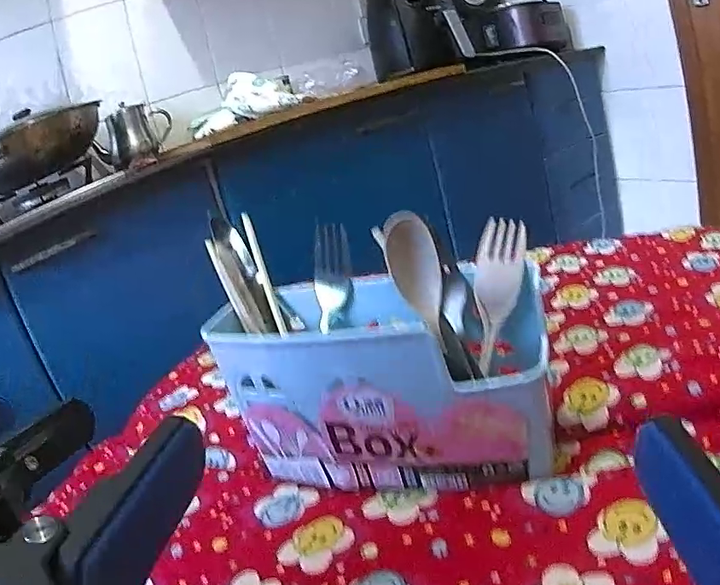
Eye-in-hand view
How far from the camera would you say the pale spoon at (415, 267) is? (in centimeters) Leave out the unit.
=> 28.6
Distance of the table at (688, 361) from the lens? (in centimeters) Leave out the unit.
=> 29.6
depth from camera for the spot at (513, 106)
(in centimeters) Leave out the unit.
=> 121.0
